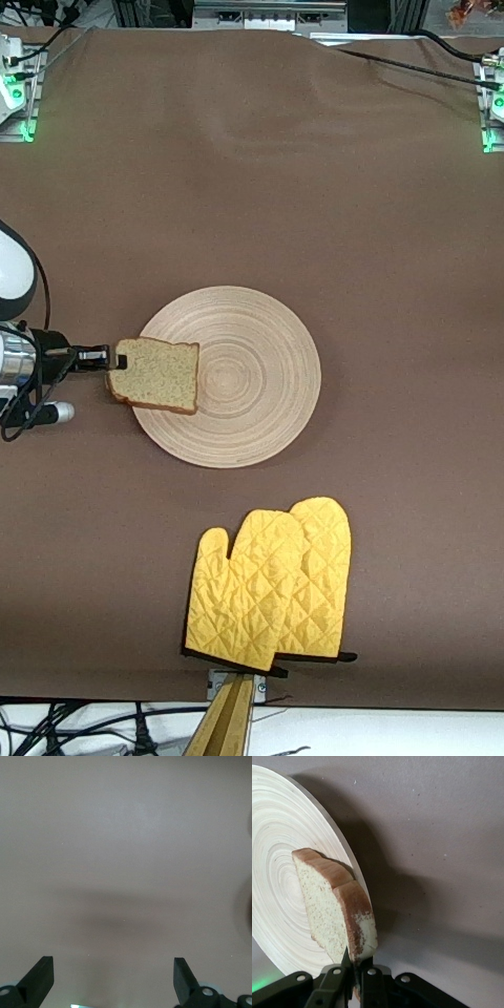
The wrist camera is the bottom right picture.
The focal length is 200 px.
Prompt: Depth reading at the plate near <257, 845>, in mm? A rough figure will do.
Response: 271 millimeters

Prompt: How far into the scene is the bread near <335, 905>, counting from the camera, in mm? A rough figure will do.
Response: 134 millimeters

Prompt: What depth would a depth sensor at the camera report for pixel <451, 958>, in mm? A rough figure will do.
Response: 187 millimeters

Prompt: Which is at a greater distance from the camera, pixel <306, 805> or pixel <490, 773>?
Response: pixel <306, 805>

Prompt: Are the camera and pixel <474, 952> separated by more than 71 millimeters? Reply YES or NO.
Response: YES

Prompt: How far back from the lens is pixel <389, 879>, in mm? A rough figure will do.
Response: 197 millimeters

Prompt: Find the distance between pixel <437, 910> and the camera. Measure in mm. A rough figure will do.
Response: 179 millimeters

